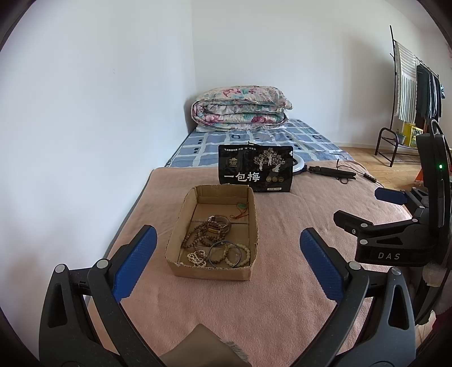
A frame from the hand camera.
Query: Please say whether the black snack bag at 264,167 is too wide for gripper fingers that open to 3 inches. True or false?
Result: True.
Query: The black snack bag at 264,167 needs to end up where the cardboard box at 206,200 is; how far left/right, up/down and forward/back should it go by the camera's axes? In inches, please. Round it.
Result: 7 inches to the left, then 4 inches down, then 1 inch back.
